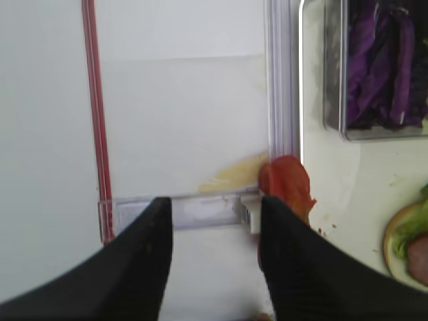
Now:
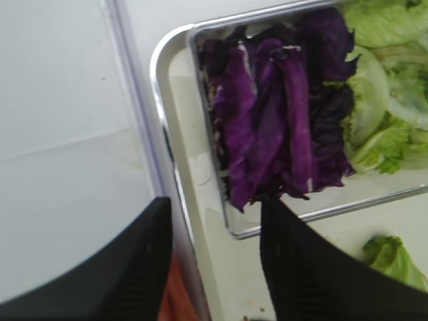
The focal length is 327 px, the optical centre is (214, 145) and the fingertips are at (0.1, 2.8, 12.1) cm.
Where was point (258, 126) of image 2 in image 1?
[372, 63]
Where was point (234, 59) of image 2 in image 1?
[369, 4]
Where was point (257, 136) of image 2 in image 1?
[369, 70]
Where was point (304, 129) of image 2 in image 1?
[407, 70]
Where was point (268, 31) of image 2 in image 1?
out of view
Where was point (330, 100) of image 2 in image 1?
[424, 57]
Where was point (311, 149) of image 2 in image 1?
[409, 88]
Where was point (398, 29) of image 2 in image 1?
out of view
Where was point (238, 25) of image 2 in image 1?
out of view
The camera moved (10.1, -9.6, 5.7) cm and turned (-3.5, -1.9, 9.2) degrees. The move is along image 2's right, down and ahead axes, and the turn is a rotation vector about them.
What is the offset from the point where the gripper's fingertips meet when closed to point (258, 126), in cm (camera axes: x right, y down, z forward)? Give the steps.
In image 1: (372, 63)
Lens distortion: small
Corrected for the turn = (372, 63) rotated by (3.5, 1.9, -9.2) degrees = (371, 14)
Shift in x = 371 - 258 = 113 px
Pixels from centre = 371 - 214 = 157 px
Depth = (focal length * move right - pixels from centre * move ahead) / shift = (327 * 10.1 - 157 * 5.7) / 113 = (3302.7 - 894.9) / 113 = 2407.8 / 113 = 21.3 cm
Right of the camera = (x - centre x) * depth / focal length = (258 - 214) * 21.3 / 327 = 2.9 cm
Down from the camera = (y - centre y) * depth / focal length = (126 - 145) * 21.3 / 327 = -1.2 cm
From the fingertips = (right, down, depth) - fingertips = (2.9, -1.2, 21.3) - (0.1, 2.8, 12.1) = (2.8, -4.0, 9.2) cm
Is that point where the fingertips would close? no
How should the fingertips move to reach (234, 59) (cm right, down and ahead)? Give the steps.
In image 1: (369, 4)
Lens distortion: small
Corrected for the turn = (369, 4) rotated by (3.5, 1.9, -9.2) degrees = (360, -48)
Shift in x = 360 - 234 = 126 px
Pixels from centre = 360 - 214 = 146 px
Depth = (focal length * move right - pixels from centre * move ahead) / shift = (327 * 10.1 - 146 * 5.7) / 126 = (3302.7 - 832.2) / 126 = 2470.5 / 126 = 19.6 cm
Right of the camera = (x - centre x) * depth / focal length = (234 - 214) * 19.6 / 327 = 1.2 cm
Down from the camera = (y - centre y) * depth / focal length = (59 - 145) * 19.6 / 327 = -5.2 cm
From the fingertips = (right, down, depth) - fingertips = (1.2, -5.2, 19.6) - (0.1, 2.8, 12.1) = (1.1, -8.0, 7.5) cm
Is that point where the fingertips would close? no
